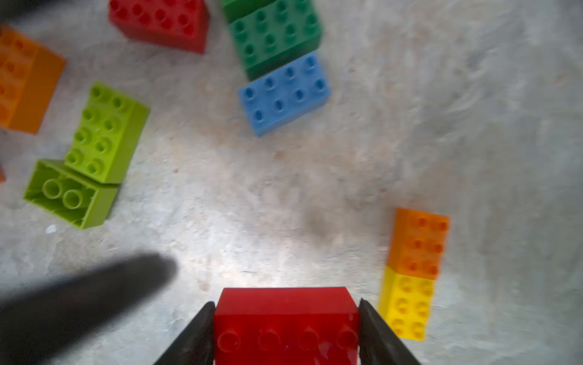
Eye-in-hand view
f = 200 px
measured depth of the surface at 507,44: 0.172 meters
distance camera to the red lego brick located at 285,319: 0.078 meters
3D distance between the red lego brick located at 285,319 and the surface at 120,114: 0.174 meters
the surface at 437,151 depth value: 0.173 meters
the surface at 527,52 camera distance: 0.172 meters
the surface at 527,52–the surface at 507,44 distance: 0.018 meters
